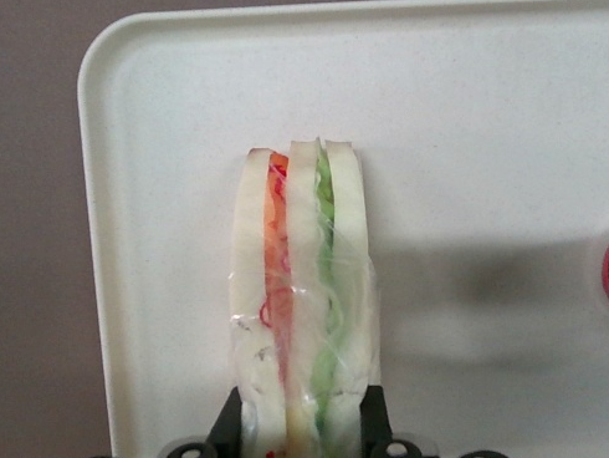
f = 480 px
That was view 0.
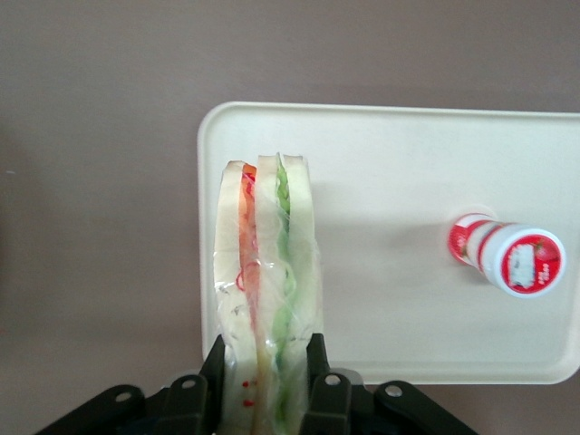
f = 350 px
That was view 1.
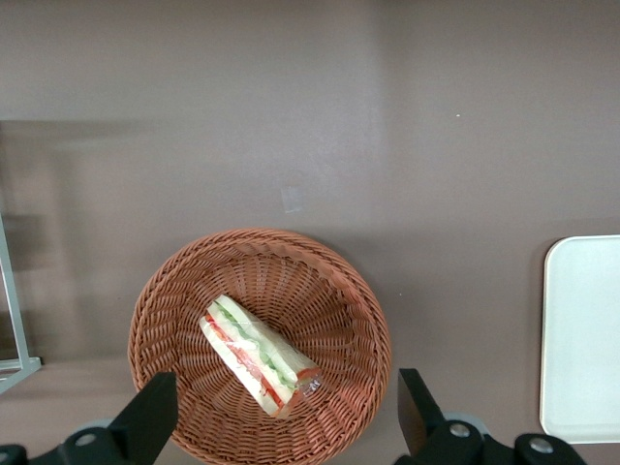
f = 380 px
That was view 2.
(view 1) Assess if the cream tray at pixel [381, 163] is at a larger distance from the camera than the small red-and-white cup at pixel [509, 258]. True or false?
true
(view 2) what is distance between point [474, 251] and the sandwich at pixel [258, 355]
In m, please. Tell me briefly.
Approximately 0.284 meters.
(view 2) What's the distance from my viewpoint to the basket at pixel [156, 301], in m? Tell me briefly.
Looks like 0.426 meters.
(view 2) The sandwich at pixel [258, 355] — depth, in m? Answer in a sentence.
The camera is 0.381 meters from the sandwich at pixel [258, 355].
